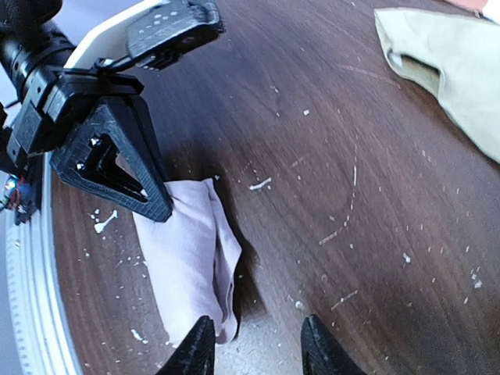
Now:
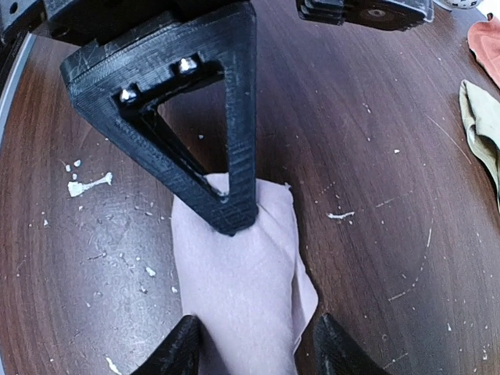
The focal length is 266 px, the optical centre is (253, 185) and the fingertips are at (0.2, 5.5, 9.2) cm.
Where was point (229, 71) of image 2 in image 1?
[111, 135]
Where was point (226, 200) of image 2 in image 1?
[152, 200]
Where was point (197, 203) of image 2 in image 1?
[137, 209]
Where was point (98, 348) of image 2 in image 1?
[126, 324]
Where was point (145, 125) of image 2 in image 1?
[101, 176]
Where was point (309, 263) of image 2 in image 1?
[241, 228]
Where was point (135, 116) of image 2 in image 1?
[94, 173]
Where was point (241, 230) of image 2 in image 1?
[169, 216]
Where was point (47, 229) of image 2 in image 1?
[88, 258]
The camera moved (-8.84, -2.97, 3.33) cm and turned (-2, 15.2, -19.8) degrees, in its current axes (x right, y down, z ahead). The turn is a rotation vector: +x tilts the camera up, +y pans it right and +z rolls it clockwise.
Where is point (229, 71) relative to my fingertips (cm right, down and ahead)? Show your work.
Match in image 1: (111, 135)
Lens distortion: too large to triangulate
Estimated depth ≈ 7.4 cm
Right of the camera ≈ -0.7 cm
Down from the camera ≈ -3.4 cm
Offset = (right, down, depth) - fingertips = (-0.7, -3.4, 7.4) - (0.2, 5.5, 9.2) = (-0.9, -8.9, -1.8) cm
Between the fingers? no
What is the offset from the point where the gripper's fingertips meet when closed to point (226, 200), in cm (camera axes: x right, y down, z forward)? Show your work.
Match in image 1: (152, 200)
Lens distortion: small
Corrected for the turn = (152, 200) rotated by (2, -15.2, 19.8) degrees = (64, 138)
Parallax in x = 64 - 226 = -162 px
Pixels from centre = 64 - 253 = -189 px
Depth = (focal length × move right - pixels from centre × move ahead) / parallax = (266 × (-8.84) - (-189) × 3.33) / (-162) = (-2351.44 - (-629.37)) / (-162) = -1722.07 / (-162) = 10.6 cm
Right of the camera = (x - centre x) × depth / focal length = (226 - 253) × 10.6 / 266 = -1.1 cm
Down from the camera = (y - centre y) × depth / focal length = (200 - 185) × 10.6 / 266 = 0.6 cm
Offset = (right, down, depth) - fingertips = (-1.1, 0.6, 10.6) - (0.2, 5.5, 9.2) = (-1.3, -4.9, 1.4) cm
Between the fingers? no
